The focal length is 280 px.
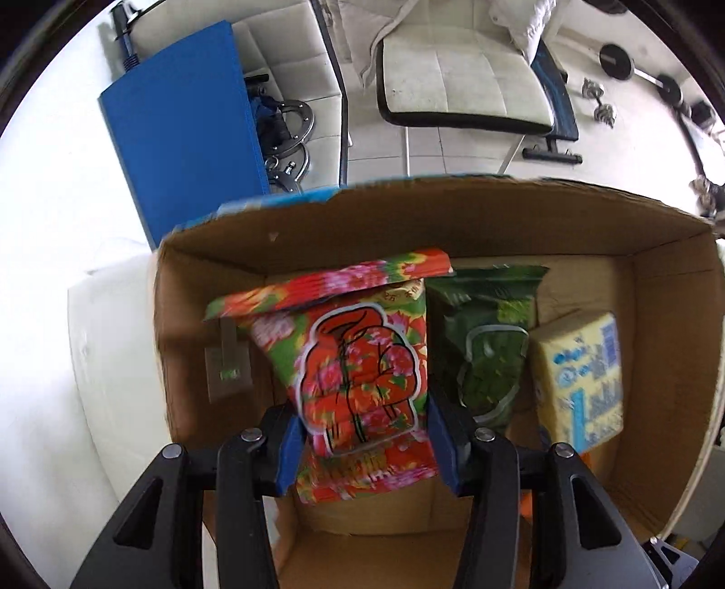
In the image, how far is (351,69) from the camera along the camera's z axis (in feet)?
2.387

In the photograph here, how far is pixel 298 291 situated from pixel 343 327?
0.018 m

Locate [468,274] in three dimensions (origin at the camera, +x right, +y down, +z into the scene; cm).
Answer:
(5.6, -1.8, 14.1)

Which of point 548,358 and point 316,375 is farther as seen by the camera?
point 548,358

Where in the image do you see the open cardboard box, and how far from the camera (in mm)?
[453, 218], 106 mm

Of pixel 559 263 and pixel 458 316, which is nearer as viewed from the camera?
pixel 458 316

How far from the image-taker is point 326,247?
0.137 metres

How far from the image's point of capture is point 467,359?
14.0cm

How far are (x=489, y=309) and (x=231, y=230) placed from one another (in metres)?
0.129

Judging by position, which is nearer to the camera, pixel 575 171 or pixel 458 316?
pixel 458 316

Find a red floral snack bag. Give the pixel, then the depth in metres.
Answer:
[363, 376], 0.090 metres

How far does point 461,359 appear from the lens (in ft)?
0.468

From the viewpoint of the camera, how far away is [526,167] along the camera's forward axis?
82.8 cm

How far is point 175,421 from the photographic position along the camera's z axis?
10.0 cm

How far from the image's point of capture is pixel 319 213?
3.75 inches

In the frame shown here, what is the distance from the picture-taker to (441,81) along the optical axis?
0.453 meters

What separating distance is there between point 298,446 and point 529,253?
178 millimetres

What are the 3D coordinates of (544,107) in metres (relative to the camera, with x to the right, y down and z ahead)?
(0.427, -0.475, 0.421)

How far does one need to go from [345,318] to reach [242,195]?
0.461 meters
